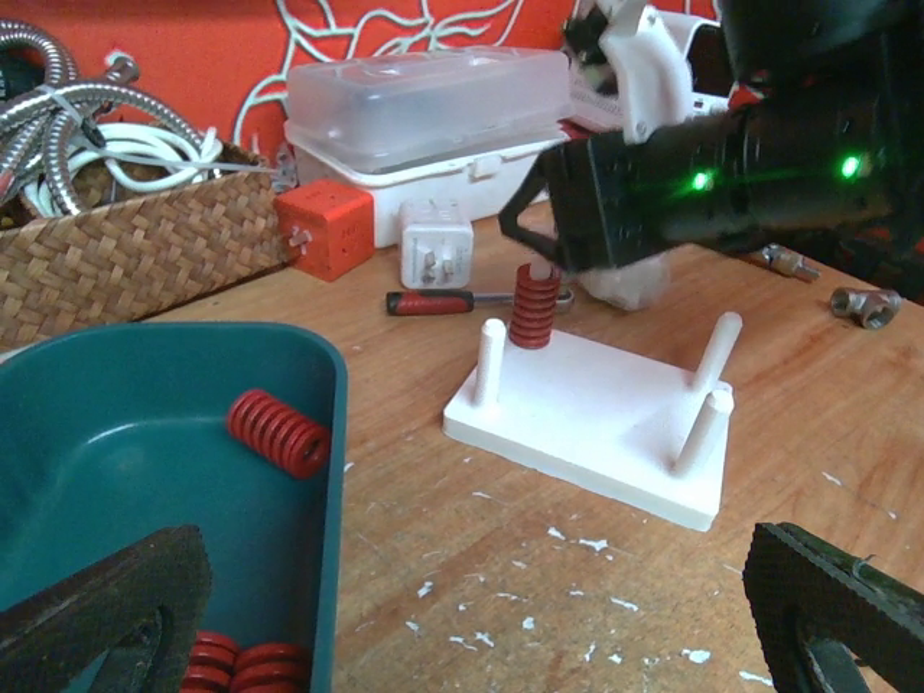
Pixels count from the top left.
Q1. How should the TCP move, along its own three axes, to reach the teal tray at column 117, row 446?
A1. Left: 19.6 cm / down: 10.6 cm / forward: 17.9 cm

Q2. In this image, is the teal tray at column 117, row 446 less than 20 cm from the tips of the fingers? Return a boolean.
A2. False

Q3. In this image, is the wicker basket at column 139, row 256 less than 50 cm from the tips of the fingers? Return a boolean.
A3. True

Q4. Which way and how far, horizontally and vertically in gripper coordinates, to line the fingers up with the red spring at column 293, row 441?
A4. Left: 9.4 cm / down: 9.3 cm

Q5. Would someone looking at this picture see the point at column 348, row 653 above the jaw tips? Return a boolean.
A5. False

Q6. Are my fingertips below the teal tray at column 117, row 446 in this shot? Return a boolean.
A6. True

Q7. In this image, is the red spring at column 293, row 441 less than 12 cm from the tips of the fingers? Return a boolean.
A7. False

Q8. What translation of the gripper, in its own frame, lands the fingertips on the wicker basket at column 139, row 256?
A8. Left: 22.5 cm / down: 3.0 cm / forward: 28.9 cm

